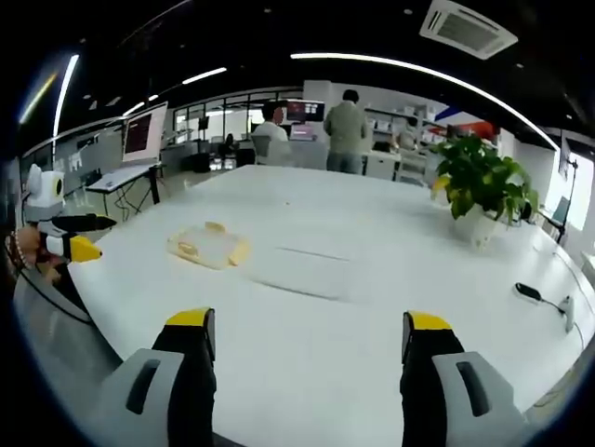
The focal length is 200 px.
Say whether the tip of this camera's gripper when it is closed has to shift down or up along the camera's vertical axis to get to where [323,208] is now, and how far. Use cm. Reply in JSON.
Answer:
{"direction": "up", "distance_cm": 11.4}

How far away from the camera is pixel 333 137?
246.8cm

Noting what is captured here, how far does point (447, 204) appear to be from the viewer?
75.9 cm

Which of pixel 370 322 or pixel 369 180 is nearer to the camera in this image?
pixel 370 322

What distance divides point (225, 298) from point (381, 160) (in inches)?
125.07

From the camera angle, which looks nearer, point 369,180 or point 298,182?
point 298,182

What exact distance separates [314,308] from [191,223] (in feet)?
1.326

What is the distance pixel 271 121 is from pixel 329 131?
0.965 metres

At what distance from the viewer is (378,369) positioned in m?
0.179

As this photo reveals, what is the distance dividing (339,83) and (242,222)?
18.156ft

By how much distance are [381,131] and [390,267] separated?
506.2 centimetres

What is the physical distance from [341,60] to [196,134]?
14.544 feet

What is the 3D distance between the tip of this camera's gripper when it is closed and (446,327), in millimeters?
84

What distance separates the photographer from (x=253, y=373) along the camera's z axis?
17.1 centimetres

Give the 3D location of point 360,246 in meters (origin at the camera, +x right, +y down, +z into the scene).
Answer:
(0.124, 0.044, 0.427)

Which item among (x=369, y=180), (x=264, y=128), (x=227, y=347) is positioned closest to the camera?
(x=227, y=347)

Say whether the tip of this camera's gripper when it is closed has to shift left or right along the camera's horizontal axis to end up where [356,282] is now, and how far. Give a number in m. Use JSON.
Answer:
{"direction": "right", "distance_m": 0.078}

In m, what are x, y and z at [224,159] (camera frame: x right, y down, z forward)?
(-2.056, -1.714, 4.556)

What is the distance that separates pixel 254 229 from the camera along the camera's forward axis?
1.544 ft

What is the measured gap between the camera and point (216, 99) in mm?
4462

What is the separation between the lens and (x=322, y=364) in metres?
0.189

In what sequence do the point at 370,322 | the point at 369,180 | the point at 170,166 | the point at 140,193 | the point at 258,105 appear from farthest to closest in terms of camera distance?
the point at 258,105 > the point at 170,166 > the point at 140,193 > the point at 369,180 > the point at 370,322

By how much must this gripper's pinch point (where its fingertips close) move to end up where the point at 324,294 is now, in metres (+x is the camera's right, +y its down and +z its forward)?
(0.020, 0.052, 0.169)

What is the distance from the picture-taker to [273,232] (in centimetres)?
46.5

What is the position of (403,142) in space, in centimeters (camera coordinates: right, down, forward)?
(237.3, -204.3, 402.9)

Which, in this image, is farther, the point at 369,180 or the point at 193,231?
the point at 369,180

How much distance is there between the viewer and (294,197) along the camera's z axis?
0.692 meters
